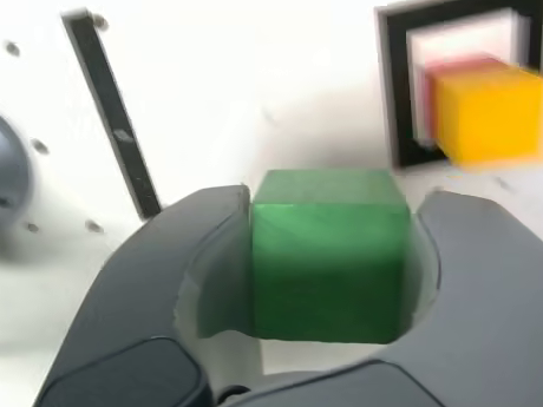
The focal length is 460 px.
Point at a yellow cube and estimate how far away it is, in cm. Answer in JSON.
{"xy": [489, 117], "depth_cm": 22.8}
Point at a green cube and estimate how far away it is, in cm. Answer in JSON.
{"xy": [329, 227], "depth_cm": 10.5}
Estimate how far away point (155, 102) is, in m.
0.31
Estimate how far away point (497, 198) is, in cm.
31.1
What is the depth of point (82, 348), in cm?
7.5
